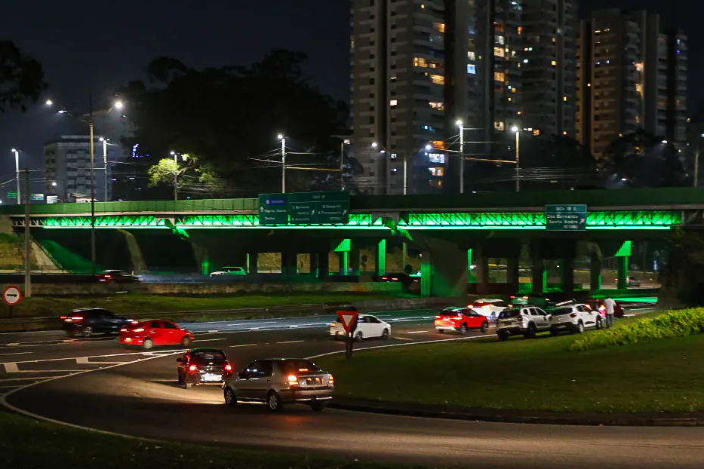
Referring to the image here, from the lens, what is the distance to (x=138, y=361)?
40.8 metres

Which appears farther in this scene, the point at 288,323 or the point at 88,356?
the point at 288,323

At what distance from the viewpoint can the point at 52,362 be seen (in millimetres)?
39167

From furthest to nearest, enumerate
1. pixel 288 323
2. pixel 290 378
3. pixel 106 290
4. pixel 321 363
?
1. pixel 106 290
2. pixel 288 323
3. pixel 321 363
4. pixel 290 378

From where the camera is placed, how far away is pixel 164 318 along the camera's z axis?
60.4 meters

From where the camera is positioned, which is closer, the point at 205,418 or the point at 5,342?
the point at 205,418

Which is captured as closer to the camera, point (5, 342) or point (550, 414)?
point (550, 414)

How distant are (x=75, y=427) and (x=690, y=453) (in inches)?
465

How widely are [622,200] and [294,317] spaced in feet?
76.9

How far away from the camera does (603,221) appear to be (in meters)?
67.6

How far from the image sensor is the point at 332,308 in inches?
2787

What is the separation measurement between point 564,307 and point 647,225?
19.8 m

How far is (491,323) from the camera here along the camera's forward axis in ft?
184

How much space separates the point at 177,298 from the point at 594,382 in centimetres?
4771

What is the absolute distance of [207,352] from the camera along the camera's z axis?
33.8m

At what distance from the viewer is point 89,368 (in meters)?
37.7

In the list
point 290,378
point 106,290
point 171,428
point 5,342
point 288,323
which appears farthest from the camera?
point 106,290

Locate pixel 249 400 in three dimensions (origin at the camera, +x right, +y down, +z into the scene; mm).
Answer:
(-2776, 4479, 26579)

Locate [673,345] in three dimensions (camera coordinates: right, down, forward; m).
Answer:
(10.34, 3.58, 31.51)

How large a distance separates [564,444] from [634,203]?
4869 centimetres

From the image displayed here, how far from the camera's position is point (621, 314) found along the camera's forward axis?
185 ft

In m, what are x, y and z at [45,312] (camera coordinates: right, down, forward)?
(-17.52, 4.46, 56.08)

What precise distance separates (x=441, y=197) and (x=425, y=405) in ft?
173
